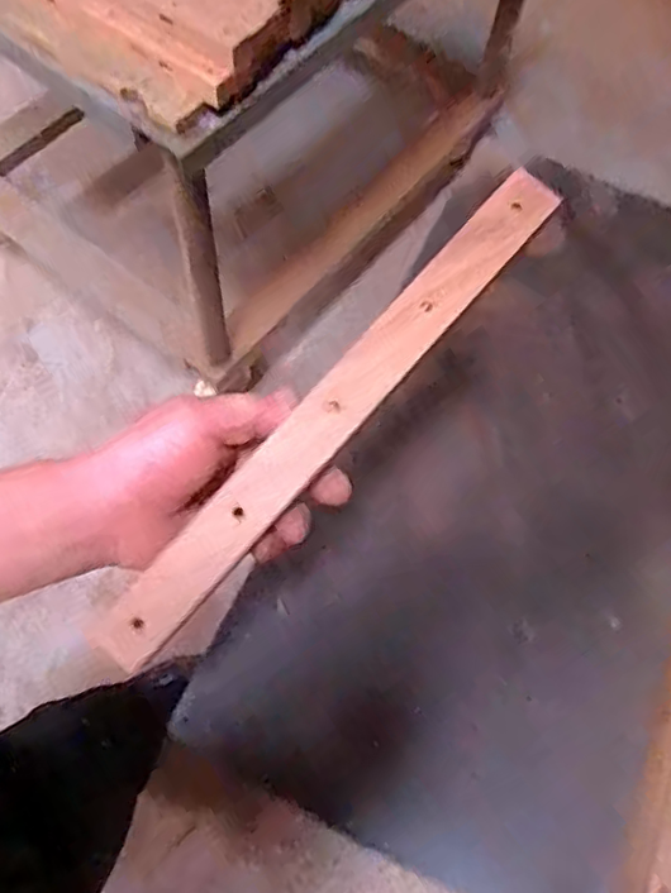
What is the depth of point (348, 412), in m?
0.359
